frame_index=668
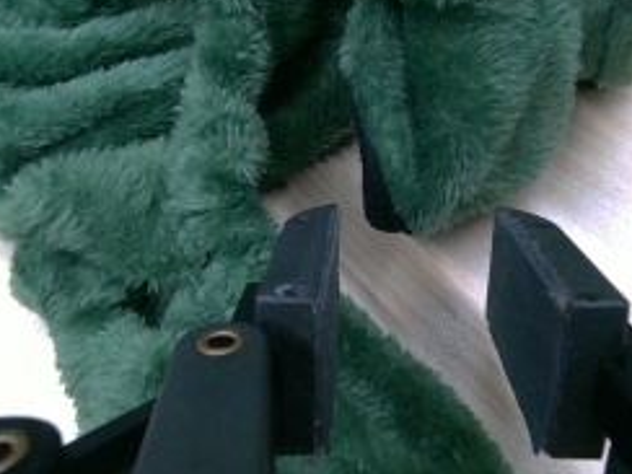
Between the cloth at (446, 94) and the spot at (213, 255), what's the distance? Approximately 55 mm.
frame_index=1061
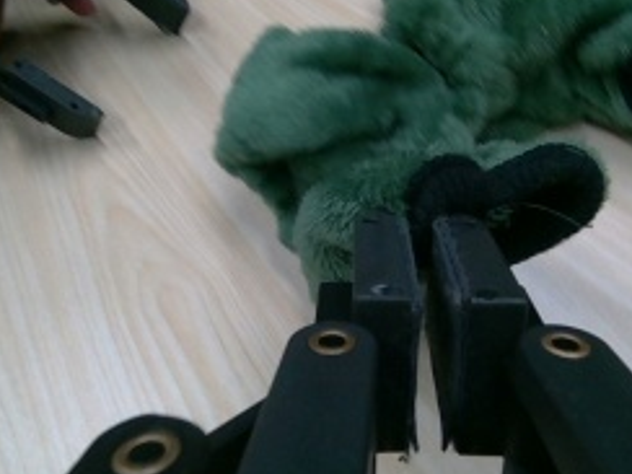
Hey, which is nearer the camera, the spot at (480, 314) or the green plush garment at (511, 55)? The spot at (480, 314).
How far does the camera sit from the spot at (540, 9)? Approximately 192 mm.
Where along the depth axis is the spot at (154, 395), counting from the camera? Approximately 191 mm.
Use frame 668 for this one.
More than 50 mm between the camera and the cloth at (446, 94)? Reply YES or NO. YES.
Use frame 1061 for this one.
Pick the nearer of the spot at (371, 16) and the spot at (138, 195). The spot at (138, 195).
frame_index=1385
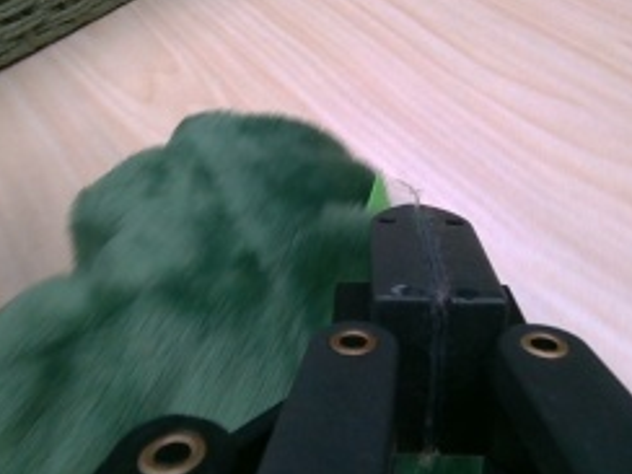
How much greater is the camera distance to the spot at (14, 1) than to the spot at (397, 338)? Approximately 228 mm.
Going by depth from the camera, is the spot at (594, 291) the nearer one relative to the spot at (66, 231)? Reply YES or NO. YES.
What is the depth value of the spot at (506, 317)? Approximately 76 mm.
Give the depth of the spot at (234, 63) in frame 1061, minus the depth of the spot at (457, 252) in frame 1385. 198 mm.
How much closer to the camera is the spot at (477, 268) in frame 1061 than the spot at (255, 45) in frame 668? 40 mm.
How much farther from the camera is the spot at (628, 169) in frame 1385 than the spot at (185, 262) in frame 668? 114 mm.
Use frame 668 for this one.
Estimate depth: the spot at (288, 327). Approximately 69 mm.
